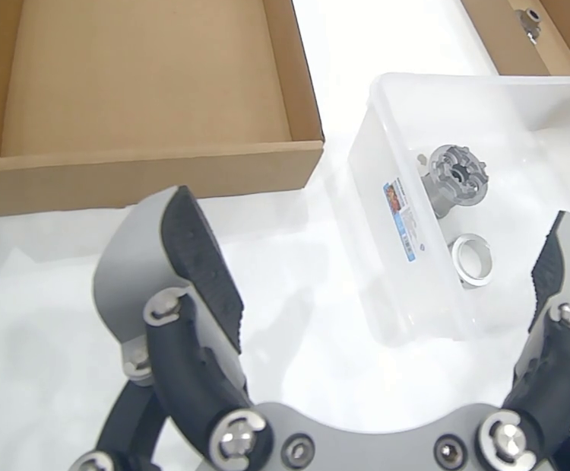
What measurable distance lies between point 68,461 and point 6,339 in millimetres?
82

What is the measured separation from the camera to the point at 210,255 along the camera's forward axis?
109 mm

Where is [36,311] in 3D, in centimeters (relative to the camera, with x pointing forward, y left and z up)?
(25.9, 15.6, -4.7)

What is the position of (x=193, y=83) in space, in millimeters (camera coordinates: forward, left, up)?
(322, 80, 132)

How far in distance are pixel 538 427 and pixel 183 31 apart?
381mm

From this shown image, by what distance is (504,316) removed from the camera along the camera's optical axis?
31.6 centimetres

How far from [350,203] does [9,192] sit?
0.769 ft

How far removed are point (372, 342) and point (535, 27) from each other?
1.630 ft

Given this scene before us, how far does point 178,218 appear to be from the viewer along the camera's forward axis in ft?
0.329

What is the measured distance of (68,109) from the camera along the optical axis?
29.7 centimetres

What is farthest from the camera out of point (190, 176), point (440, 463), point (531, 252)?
point (531, 252)

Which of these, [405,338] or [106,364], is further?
[405,338]

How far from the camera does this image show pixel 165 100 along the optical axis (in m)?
0.313

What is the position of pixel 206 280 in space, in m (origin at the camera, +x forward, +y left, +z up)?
(0.102, 0.020, -0.012)

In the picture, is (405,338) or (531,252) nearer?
(405,338)

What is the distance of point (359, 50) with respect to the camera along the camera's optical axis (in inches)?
14.95

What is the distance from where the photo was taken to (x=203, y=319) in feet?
0.296

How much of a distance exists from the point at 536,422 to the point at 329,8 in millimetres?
441

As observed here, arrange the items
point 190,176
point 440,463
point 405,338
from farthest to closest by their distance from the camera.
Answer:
point 405,338 → point 190,176 → point 440,463

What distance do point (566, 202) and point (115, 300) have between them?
0.459 metres

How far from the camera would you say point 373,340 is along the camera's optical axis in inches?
11.25

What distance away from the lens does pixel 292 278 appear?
29.0 centimetres
